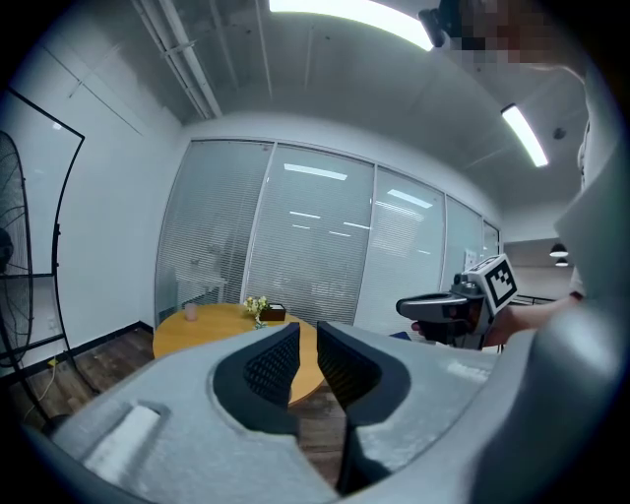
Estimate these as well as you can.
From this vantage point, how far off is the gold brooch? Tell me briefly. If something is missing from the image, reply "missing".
missing
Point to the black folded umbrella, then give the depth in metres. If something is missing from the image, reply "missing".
missing
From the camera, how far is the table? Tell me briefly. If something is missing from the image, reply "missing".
Approximately 0.68 m.
